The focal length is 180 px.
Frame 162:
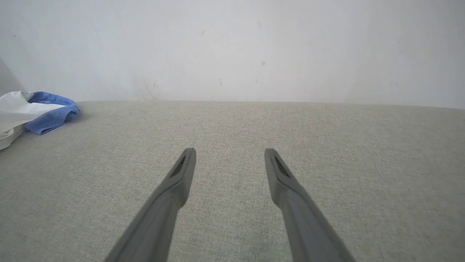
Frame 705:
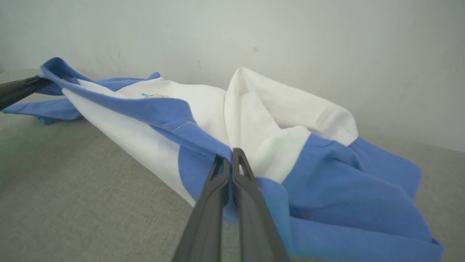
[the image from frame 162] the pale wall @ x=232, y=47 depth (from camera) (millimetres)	458
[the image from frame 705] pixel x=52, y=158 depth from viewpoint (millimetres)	205
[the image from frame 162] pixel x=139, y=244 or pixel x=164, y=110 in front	pixel x=139, y=244
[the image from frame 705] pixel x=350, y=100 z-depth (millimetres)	350
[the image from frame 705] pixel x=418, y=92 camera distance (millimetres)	306
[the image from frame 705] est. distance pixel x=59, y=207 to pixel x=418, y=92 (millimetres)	541
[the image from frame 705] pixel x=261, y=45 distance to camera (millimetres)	321
